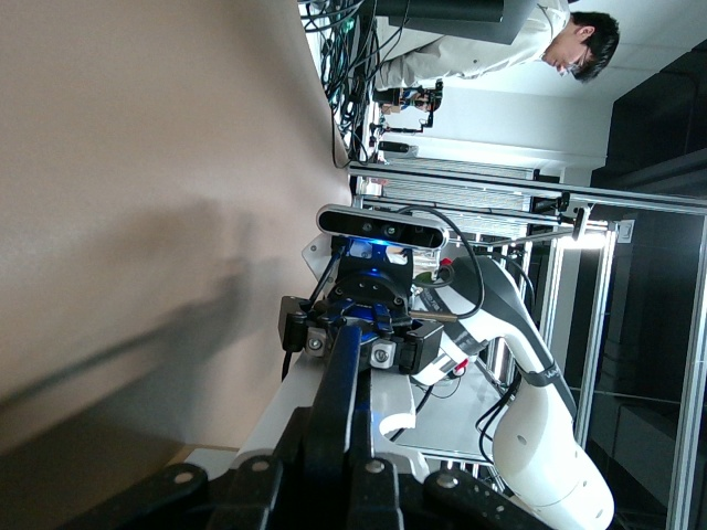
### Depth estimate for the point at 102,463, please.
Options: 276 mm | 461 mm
276 mm

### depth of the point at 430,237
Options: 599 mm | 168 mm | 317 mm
317 mm

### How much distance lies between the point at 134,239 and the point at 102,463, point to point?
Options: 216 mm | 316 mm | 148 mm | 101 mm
148 mm

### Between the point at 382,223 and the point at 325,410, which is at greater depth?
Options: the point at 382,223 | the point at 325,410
the point at 382,223

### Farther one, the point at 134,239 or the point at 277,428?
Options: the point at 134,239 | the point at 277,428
the point at 134,239

